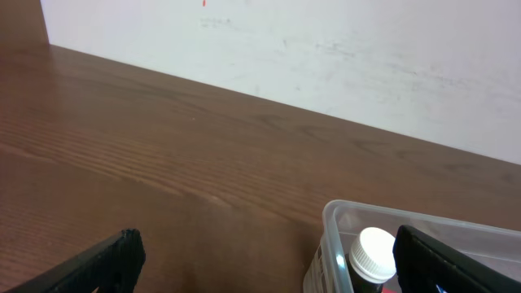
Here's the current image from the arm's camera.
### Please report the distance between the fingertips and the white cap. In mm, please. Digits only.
100

